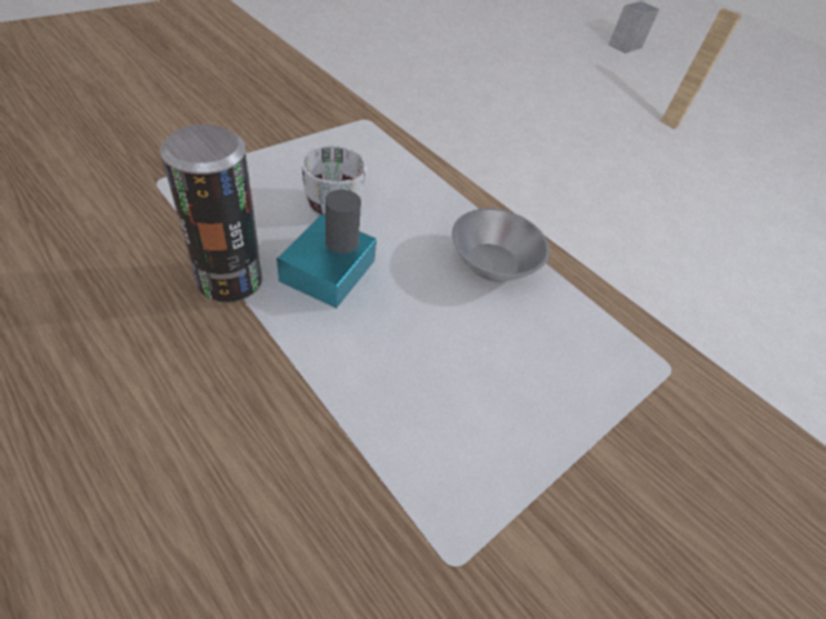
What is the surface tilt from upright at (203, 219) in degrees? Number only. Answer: 0
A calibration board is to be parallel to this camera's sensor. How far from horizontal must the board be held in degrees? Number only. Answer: 41
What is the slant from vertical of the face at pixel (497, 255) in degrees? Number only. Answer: 90
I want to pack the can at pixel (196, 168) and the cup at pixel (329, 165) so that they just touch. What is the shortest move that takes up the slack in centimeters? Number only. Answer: 8.1
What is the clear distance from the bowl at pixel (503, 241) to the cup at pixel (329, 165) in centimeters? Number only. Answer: 9.5
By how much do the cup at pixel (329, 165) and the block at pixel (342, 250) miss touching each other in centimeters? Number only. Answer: 1.9
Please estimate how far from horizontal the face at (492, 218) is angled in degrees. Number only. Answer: 59
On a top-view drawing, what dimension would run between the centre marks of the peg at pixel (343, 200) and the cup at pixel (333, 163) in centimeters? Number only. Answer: 8.4
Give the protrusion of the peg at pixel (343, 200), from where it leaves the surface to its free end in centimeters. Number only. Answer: 4.5
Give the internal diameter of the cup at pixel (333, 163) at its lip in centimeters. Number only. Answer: 5.7
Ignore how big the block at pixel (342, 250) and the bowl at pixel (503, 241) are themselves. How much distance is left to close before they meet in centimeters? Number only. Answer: 6.8
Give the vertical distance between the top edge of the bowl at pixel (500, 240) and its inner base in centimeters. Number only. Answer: 2.7
